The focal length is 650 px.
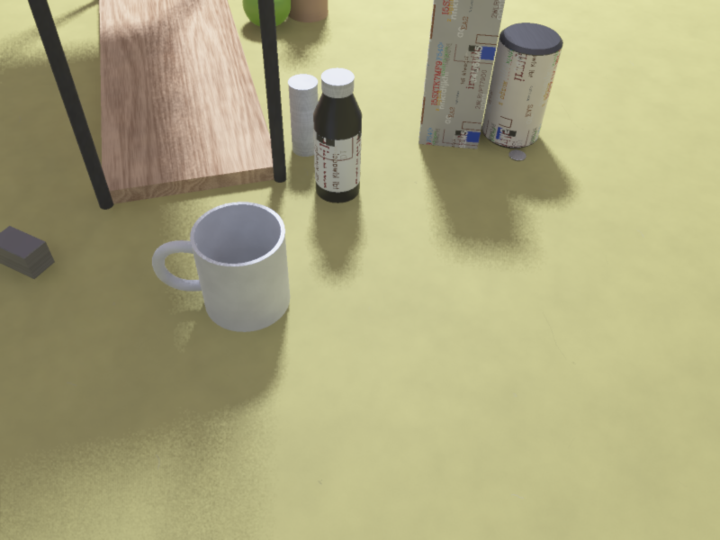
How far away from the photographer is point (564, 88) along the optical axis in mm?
839

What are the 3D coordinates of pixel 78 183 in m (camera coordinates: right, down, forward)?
(-0.296, -0.091, 0.685)

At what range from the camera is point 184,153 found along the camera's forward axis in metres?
0.70

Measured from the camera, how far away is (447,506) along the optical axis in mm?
455

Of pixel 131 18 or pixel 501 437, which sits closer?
pixel 501 437

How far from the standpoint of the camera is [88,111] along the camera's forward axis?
777 mm

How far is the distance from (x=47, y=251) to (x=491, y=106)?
480mm

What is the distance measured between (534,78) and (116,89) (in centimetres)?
48.3

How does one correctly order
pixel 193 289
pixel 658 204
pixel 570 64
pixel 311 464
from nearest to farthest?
pixel 311 464 < pixel 193 289 < pixel 658 204 < pixel 570 64

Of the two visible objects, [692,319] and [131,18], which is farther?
[131,18]

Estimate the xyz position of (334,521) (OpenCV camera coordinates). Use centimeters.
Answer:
(-1.8, 17.2, 44.6)

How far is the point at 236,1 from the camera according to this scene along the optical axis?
3.240 ft

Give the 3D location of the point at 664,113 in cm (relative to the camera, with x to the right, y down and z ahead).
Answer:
(37.6, -19.3, 80.4)

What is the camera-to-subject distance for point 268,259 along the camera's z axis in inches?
20.00

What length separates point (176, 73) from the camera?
0.81 meters

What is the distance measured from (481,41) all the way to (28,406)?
0.52 metres

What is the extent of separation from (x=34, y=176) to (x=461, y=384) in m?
0.50

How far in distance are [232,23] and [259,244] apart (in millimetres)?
461

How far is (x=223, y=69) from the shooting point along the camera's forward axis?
0.82 m

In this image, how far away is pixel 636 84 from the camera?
85.1 cm

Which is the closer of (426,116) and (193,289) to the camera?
(193,289)

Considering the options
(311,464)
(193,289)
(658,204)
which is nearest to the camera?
(311,464)

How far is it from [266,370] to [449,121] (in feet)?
1.17
